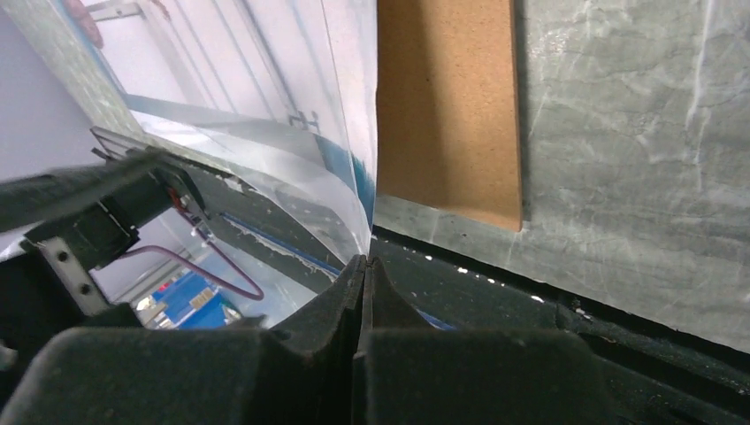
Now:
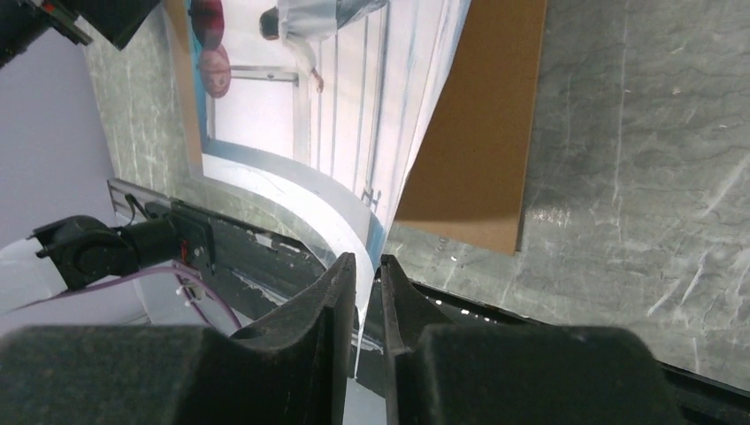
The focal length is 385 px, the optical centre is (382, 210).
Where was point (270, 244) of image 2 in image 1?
[241, 190]
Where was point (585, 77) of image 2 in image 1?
out of view
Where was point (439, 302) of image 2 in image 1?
[429, 257]
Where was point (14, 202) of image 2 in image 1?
[8, 175]
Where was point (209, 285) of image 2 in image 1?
[212, 229]
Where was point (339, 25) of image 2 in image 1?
out of view
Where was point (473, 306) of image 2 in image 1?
[471, 265]
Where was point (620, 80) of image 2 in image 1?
out of view
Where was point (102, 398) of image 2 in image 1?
on the gripper
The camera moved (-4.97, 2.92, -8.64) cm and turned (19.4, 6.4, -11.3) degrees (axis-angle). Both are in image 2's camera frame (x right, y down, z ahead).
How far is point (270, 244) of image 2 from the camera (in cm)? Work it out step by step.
Same point in image 1: (241, 190)
Lens distortion: small
Without the rotation = (241, 190) rotated by (-19.4, -6.4, 11.3) degrees = (179, 290)
Parallax in x = 179 - 270 = -91 px
Pixels from centre = 179 - 382 = -203 px
Depth = (focal length * move right - pixels from centre * move ahead) / parallax = (385 * (-4.97) - (-203) * (-8.64)) / (-91) = (-1913.45 - 1753.92) / (-91) = -3667.37 / (-91) = 40.3 cm
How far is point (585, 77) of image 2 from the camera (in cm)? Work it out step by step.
Same point in image 1: out of view, so can't triangulate
Estimated depth: about 17.9 cm
